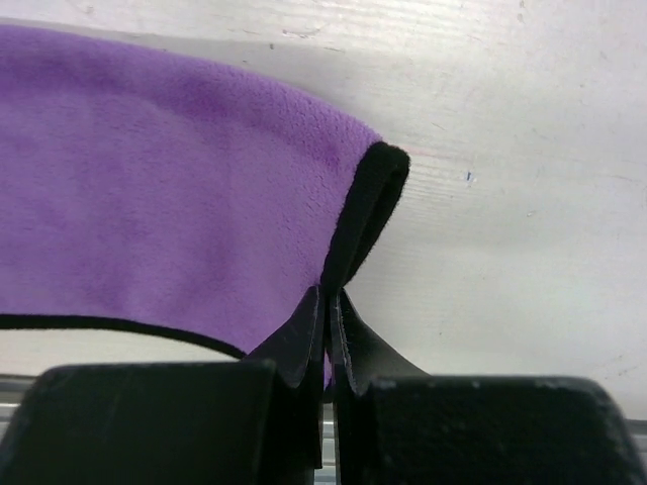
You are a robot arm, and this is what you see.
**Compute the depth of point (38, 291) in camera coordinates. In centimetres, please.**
21.8

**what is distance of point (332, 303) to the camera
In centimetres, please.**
12.3

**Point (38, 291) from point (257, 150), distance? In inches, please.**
6.0

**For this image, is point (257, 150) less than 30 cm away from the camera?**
Yes

